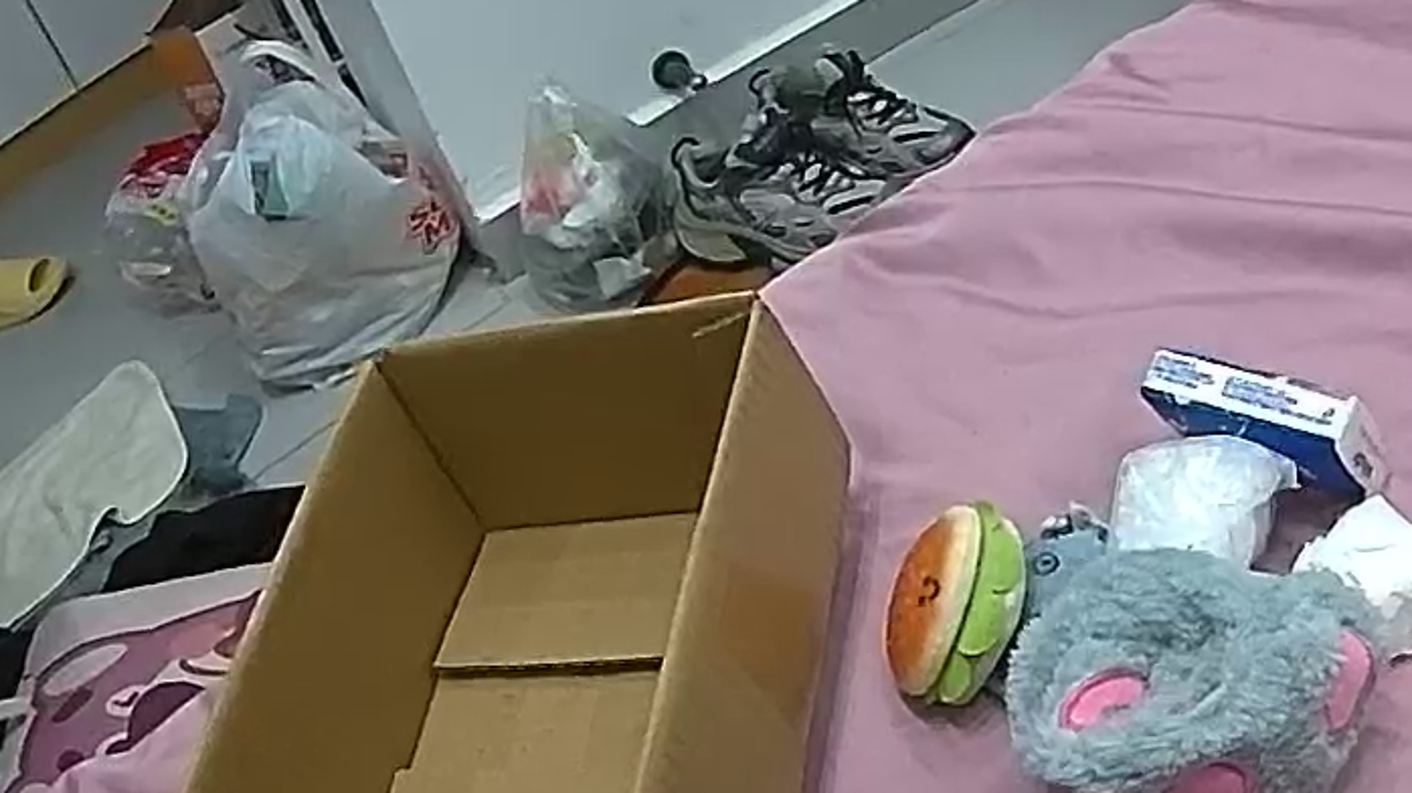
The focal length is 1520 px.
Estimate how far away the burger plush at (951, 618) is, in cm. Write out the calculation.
Actual size ≈ 6.5 cm
Edge pixels: (920, 711), (990, 502)
Size in pixels = √((990 - 920)² + (711 - 502)²) = 220 px
Depth = focal length × actual size / size in pixels = 1520 × 6.5 / 220 = 44.9 cm
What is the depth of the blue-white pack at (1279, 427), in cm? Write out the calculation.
Actual size ≈ 7.7 cm
Edge pixels: (1139, 387), (1380, 456)
Size in pixels = √((1380 - 1139)² + (456 - 387)²) = 251 px
Depth = focal length × actual size / size in pixels = 1520 × 7.7 / 251 = 46.6 cm
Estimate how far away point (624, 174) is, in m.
1.36
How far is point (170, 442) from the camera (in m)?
1.47
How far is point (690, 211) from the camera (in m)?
1.38
